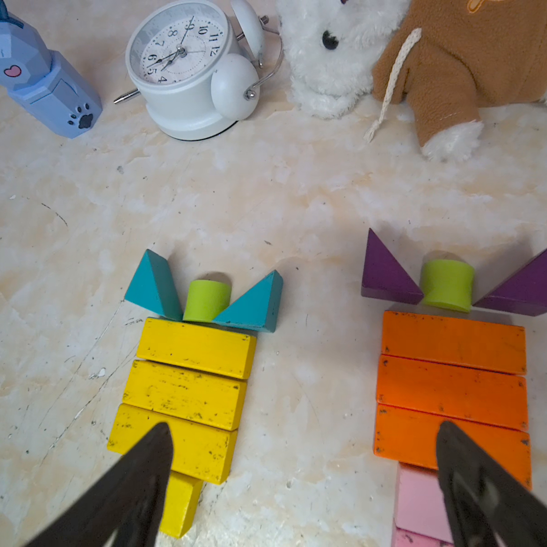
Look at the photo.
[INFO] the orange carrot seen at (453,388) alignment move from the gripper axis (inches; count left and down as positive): (-3.9, +2.5)
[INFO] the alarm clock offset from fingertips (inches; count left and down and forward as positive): (+4.2, -4.8, +10.4)
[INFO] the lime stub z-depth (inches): 9.5
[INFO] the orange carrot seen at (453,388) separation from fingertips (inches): 5.7
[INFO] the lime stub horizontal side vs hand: left
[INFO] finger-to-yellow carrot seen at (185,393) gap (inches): 6.2
